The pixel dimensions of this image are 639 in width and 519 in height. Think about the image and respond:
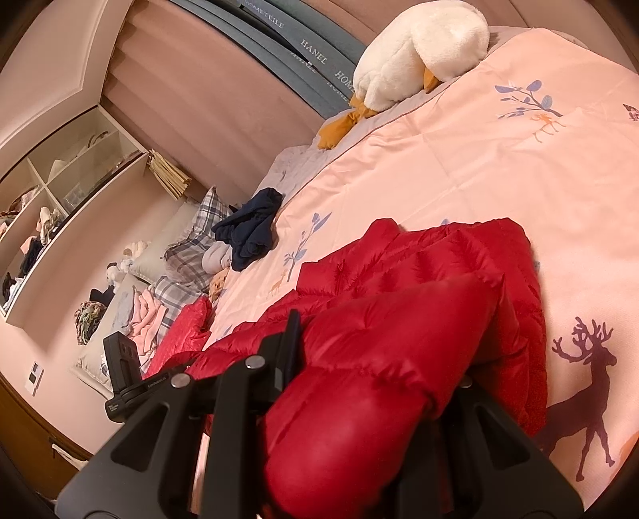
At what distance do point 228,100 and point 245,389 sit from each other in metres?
1.54

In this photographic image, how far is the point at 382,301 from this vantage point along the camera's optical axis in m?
0.09

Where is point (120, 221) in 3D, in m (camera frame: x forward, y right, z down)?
(1.331, -1.464, -0.234)

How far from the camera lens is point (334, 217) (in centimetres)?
55.9

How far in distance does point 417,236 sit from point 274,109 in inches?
50.25

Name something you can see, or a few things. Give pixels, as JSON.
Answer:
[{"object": "jacket", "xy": [419, 280]}]

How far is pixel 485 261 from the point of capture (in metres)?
0.13

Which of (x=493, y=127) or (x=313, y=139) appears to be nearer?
(x=493, y=127)

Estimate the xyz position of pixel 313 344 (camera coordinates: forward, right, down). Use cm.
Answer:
(9.0, -0.3, 3.5)

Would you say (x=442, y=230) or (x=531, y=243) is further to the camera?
(x=442, y=230)

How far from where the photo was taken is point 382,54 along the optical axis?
18.88 inches

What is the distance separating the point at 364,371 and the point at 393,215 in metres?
0.34

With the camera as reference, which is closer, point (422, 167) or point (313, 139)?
point (422, 167)

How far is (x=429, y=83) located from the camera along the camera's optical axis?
44.5 centimetres

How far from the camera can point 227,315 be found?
0.71 metres

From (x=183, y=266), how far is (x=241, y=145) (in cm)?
83.0

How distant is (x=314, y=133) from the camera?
1.27 m

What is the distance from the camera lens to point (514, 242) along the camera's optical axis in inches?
5.29
